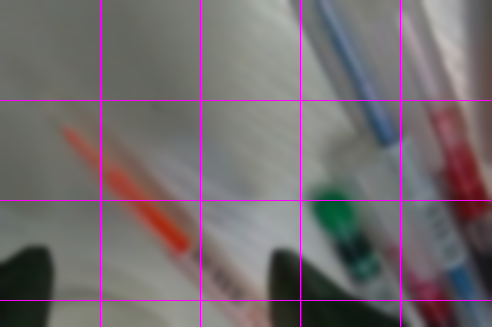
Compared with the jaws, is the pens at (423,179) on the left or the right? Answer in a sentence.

In the photo, the pens at (423,179) are found to the right of the gripper.

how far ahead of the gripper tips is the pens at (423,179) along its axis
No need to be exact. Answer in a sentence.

Looking down the gripper's axis, the fingertips are behind the pens at (423,179) by 15 mm.

